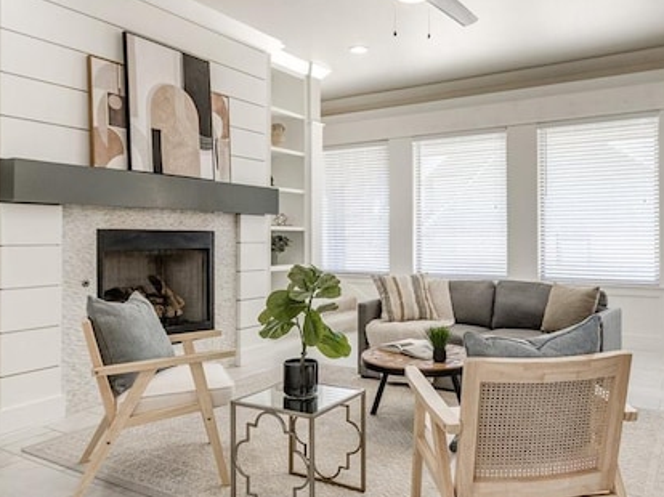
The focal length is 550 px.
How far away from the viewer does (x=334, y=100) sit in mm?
7156

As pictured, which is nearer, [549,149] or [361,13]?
[361,13]

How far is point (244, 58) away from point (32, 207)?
2.23 meters

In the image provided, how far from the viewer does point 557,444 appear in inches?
64.7

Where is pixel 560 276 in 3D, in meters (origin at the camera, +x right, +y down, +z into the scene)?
(2.42, 0.29, 5.62)

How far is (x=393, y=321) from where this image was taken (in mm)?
4408

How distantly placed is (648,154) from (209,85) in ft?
13.6

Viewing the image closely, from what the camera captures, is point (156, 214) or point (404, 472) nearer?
point (404, 472)

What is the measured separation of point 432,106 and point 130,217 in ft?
12.4

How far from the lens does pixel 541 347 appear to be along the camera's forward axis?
5.73 ft

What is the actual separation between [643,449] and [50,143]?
151 inches

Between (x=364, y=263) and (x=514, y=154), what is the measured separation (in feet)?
7.77

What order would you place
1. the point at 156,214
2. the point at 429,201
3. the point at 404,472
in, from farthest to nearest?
the point at 429,201 > the point at 156,214 > the point at 404,472

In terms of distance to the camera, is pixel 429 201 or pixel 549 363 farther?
pixel 429 201

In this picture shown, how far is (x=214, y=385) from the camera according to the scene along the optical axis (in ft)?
8.97

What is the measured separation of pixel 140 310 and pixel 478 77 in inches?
184

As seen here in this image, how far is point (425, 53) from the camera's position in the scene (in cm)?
526

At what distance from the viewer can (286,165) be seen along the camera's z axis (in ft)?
19.5

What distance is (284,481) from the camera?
2623mm

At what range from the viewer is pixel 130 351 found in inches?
102

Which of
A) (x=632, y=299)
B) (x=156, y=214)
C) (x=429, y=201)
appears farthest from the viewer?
(x=429, y=201)

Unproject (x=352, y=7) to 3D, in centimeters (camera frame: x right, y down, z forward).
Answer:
(16, -191, 418)

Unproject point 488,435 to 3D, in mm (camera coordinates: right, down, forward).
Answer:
(467, 551, 1623)
